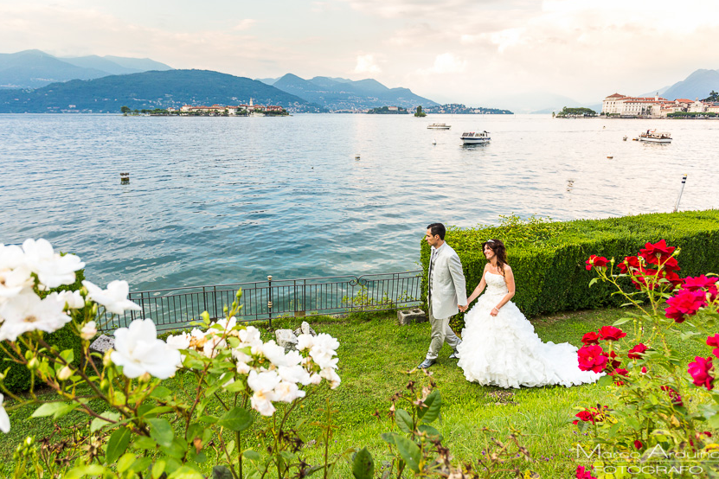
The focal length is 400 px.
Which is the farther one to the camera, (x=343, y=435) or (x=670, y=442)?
(x=343, y=435)

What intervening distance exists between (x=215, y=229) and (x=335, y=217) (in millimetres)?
7925

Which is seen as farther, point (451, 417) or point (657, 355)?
point (451, 417)

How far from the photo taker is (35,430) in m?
6.64

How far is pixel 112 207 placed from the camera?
28986mm

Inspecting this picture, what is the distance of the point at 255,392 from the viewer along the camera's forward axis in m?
1.84

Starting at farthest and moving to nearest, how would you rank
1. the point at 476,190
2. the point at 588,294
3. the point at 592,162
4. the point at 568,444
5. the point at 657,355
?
the point at 592,162, the point at 476,190, the point at 588,294, the point at 568,444, the point at 657,355

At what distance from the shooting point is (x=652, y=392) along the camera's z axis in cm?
299

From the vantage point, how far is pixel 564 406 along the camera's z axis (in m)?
6.00

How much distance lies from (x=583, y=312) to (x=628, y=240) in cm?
217

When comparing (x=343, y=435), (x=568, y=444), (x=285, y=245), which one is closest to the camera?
(x=568, y=444)

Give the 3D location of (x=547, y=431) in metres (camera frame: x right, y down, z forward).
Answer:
(2.23, 2.28, 4.85)

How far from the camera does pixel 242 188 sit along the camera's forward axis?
37140mm

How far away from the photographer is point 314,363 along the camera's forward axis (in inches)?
91.3

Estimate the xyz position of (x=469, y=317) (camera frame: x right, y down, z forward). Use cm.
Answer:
(223, 159, 823)

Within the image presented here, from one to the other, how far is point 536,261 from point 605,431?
667cm

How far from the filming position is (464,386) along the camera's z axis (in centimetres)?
768

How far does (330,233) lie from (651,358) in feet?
70.8

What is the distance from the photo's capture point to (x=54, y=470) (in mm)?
2735

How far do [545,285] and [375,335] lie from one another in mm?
4442

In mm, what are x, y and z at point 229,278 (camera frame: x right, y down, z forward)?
(-5795, 1752, 17730)

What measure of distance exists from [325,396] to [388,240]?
16176 mm

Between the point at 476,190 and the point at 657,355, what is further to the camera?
the point at 476,190
